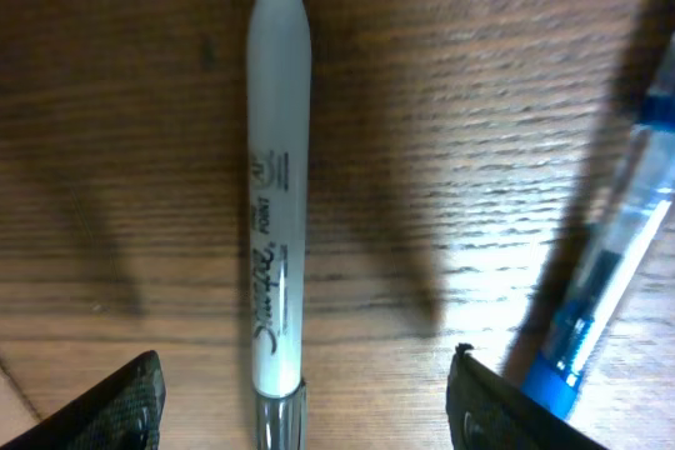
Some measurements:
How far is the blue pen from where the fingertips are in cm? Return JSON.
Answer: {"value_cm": 8.2}
